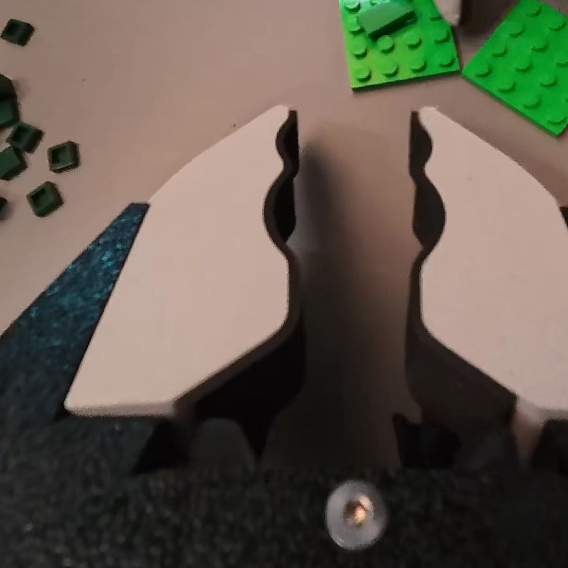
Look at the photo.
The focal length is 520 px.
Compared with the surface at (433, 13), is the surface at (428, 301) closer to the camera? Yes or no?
Yes.

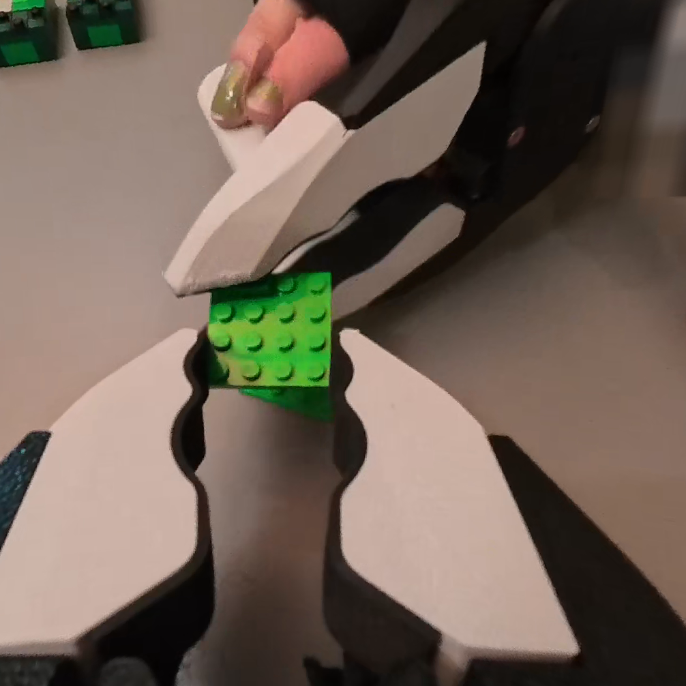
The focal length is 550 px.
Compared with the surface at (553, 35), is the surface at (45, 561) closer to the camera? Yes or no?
Yes.

